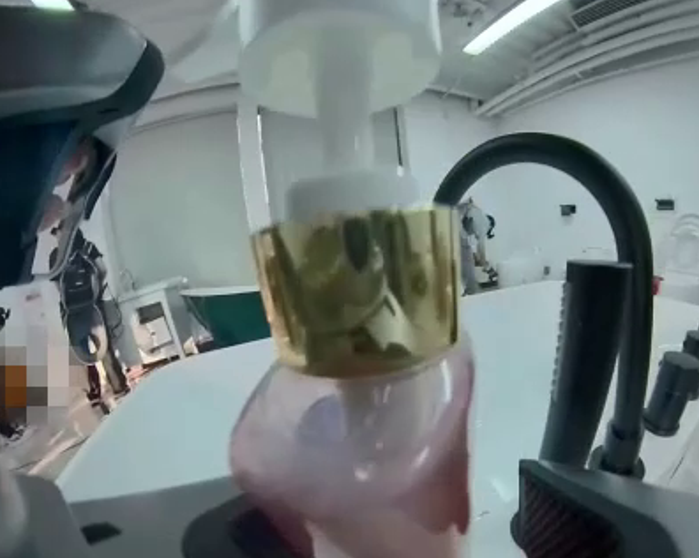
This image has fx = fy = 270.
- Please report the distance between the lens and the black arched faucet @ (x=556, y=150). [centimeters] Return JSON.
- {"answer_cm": 14}
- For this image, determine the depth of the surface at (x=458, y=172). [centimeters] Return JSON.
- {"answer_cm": 21}
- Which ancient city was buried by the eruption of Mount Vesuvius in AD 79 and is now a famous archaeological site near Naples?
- Pompeii was buried by the eruption of Mount Vesuvius in AD 79.
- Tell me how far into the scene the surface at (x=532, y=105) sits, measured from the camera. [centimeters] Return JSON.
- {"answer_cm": 294}
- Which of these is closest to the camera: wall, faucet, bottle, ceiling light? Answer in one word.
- Bottle
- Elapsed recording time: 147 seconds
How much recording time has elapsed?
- The elapsed recording time is 147 seconds.
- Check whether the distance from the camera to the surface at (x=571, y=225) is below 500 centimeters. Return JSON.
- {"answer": true}
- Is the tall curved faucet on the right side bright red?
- No, the tall curved faucet is black.
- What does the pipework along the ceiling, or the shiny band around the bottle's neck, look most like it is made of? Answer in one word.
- Metal
